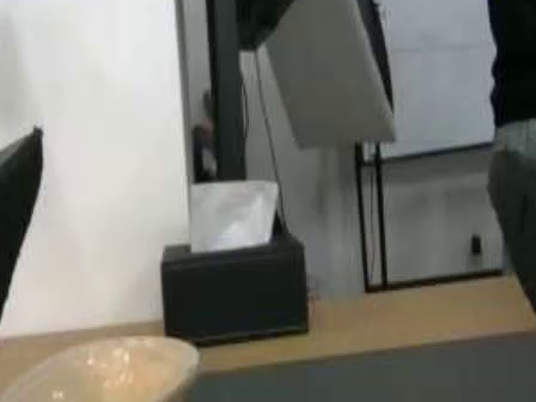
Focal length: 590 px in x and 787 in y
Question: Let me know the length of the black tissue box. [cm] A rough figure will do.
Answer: 19 cm.

